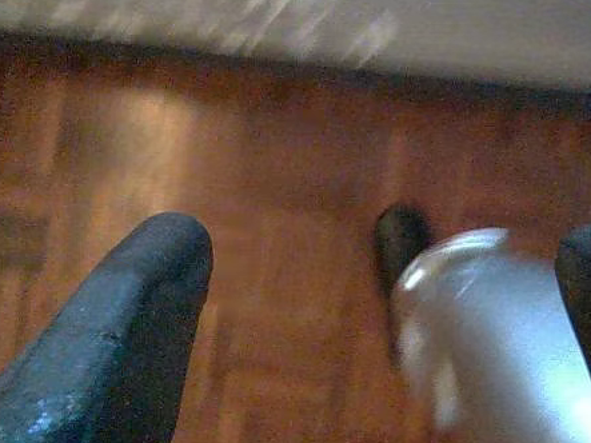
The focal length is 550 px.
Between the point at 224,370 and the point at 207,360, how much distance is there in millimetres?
24

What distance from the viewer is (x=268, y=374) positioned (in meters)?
0.67

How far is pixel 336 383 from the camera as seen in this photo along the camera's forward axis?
25.90 inches

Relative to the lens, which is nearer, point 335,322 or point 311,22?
point 311,22

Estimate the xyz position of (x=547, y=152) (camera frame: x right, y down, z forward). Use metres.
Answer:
(0.300, -0.082, 0.610)

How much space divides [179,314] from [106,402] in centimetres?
2.4

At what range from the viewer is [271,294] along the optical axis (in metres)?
0.66

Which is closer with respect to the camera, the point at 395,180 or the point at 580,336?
the point at 580,336

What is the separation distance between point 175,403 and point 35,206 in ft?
2.20

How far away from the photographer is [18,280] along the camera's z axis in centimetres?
69.0

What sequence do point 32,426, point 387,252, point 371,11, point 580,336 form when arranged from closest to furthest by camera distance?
1. point 32,426
2. point 580,336
3. point 371,11
4. point 387,252

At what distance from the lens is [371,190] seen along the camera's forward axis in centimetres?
63.7

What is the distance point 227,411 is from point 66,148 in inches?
14.93

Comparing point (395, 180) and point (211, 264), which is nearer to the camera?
point (211, 264)

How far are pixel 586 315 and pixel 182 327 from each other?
69 millimetres

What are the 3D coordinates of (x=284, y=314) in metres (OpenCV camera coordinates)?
(-0.013, 0.113, 0.660)

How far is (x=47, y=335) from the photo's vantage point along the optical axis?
6.7cm

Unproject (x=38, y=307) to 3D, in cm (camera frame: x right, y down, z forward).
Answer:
(-31.5, 10.6, 68.8)

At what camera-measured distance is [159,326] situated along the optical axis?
0.249 ft

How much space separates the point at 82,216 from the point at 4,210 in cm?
9.8

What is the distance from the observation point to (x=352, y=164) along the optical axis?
0.64 meters

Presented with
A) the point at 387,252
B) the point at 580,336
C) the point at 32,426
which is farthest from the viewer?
the point at 387,252

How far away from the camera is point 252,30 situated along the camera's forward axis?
0.39m
